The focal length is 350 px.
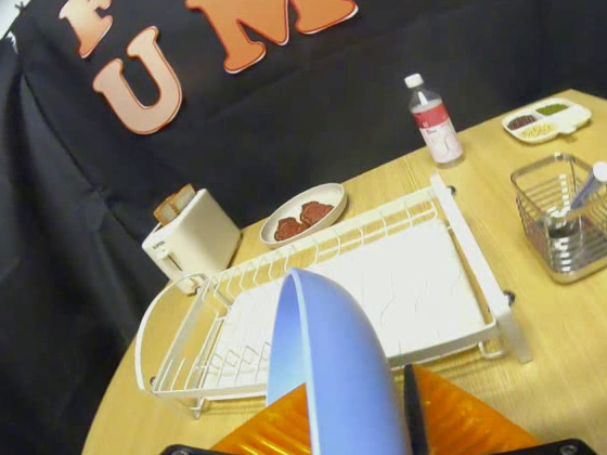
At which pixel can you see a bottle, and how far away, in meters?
(434, 122), 0.555 meters

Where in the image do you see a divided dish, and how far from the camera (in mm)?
[546,120], 535 mm

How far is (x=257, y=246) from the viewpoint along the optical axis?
0.77 meters

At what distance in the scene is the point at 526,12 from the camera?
0.55 metres

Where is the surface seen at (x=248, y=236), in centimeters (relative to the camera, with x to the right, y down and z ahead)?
(-13.3, 2.5, 84.9)

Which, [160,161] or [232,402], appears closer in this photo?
[232,402]

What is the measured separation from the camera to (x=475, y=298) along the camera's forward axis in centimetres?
31.6

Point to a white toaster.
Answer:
(191,239)

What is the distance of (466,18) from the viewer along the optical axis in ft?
1.96

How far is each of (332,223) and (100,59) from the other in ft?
2.90

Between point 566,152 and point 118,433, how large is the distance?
0.90 metres

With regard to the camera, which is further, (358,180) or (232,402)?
(358,180)

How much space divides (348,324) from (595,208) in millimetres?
262

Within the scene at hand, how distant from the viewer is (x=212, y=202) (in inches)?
30.83

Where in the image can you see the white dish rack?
(470, 274)

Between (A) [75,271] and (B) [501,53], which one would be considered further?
(A) [75,271]

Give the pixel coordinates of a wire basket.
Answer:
(566, 222)

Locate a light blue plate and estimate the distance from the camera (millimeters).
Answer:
(340, 404), 86 millimeters

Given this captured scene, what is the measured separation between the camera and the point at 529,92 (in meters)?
0.66

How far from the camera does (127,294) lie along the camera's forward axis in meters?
0.99

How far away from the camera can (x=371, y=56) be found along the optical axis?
2.309 feet

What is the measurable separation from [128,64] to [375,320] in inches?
37.93

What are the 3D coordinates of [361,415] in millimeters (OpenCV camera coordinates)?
(13, 59, 83)
